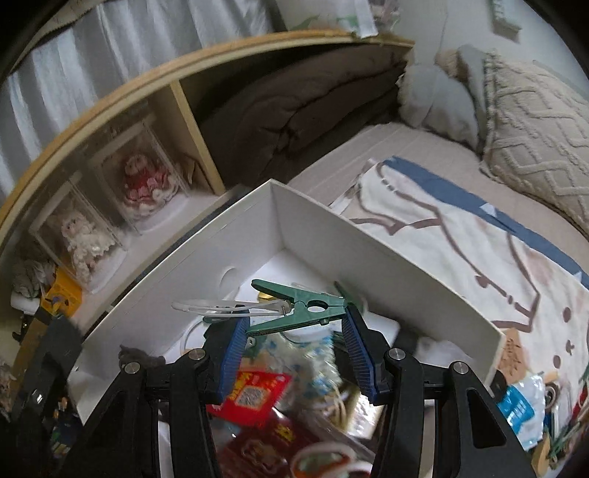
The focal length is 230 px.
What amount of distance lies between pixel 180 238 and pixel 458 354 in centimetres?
45.9

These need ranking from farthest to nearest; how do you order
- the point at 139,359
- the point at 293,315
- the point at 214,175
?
the point at 214,175
the point at 139,359
the point at 293,315

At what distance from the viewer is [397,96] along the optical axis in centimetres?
51.5

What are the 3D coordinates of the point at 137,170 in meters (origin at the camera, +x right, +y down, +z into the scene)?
(-0.349, -0.183, 0.385)

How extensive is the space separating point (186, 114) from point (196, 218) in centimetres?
20.2

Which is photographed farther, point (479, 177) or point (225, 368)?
point (479, 177)

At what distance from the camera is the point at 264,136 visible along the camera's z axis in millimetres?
342

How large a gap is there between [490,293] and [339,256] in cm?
24.0

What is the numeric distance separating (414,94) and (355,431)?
73.1 cm

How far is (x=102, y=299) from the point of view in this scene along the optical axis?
1.070ft

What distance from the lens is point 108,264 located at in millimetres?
357

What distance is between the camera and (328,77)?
0.353 metres

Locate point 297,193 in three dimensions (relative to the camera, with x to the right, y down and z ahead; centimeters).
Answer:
(0.1, -5.7, 20.8)

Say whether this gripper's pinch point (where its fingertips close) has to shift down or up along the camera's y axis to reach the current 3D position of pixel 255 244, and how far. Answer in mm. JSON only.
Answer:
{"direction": "up", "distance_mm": 47}

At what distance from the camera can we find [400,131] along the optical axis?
561 millimetres

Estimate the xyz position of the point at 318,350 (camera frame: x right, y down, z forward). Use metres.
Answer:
(0.020, 0.088, 0.192)

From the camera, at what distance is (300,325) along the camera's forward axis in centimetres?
11.4

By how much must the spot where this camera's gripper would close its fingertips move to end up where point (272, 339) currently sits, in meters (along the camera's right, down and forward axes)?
(-0.025, 0.047, 0.082)

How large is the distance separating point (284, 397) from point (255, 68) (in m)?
0.692

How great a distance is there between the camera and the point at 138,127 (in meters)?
0.291

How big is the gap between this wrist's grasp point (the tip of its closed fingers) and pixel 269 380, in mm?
94

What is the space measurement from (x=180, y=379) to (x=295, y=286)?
223 millimetres

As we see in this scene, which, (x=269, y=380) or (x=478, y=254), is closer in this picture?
(x=269, y=380)

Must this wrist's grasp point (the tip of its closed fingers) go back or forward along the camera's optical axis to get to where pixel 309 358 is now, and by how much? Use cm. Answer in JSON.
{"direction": "forward", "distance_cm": 5.6}

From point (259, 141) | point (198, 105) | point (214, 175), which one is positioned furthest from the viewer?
point (198, 105)

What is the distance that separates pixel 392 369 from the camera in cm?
6.7
